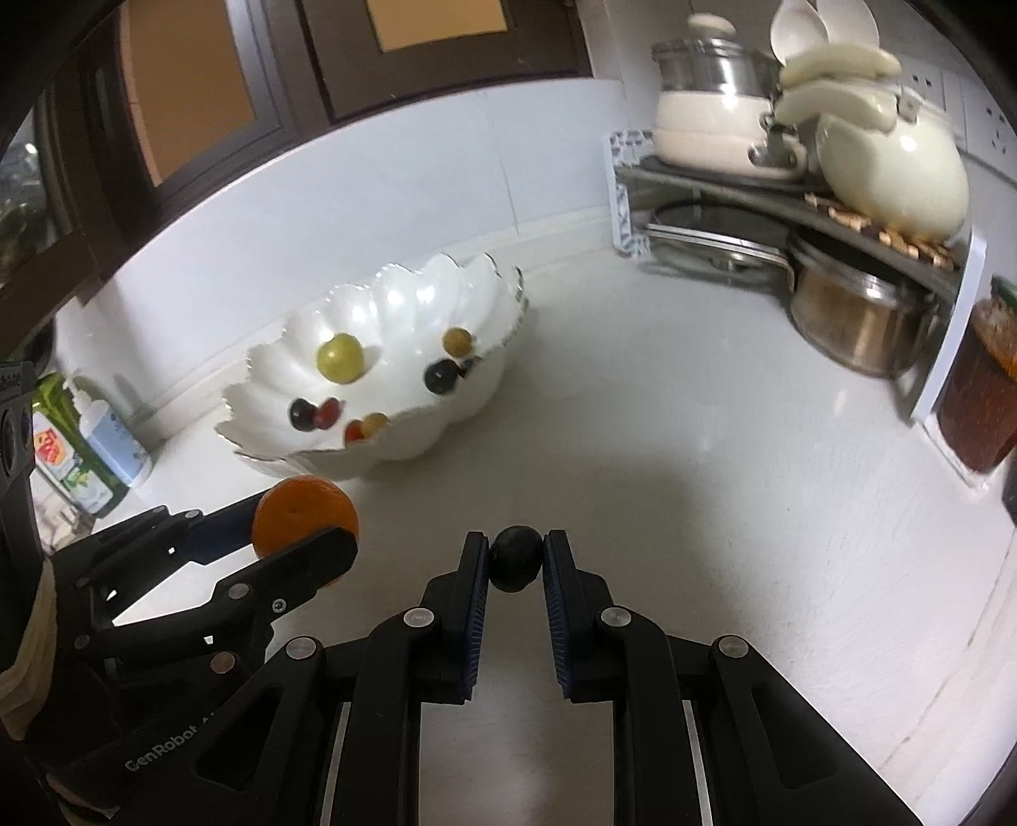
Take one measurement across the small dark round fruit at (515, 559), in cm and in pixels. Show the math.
True span ≈ 2.1 cm
Edges: (513, 592), (519, 525)
Span in pixels = √((519 − 513)² + (592 − 525)²) = 67 px
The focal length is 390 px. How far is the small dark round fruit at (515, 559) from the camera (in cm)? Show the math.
Distance = focal length × true span / span in pixels = 390 × 2.1 / 67 = 12.2 cm
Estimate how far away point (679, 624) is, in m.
0.165
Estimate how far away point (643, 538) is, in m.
0.203
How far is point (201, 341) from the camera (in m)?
0.377
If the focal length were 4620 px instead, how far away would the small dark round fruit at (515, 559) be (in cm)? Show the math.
Distance = focal length × true span / span in pixels = 4620 × 2.1 / 67 = 144.8 cm
